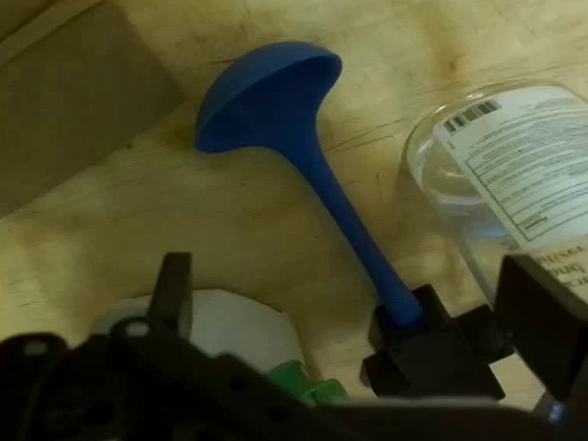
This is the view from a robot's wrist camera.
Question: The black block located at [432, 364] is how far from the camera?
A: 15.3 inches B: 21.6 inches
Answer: A: 15.3 inches

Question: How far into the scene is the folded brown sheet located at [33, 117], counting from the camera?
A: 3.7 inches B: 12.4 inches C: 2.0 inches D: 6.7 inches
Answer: B: 12.4 inches

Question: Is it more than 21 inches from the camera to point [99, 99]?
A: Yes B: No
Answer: B: No

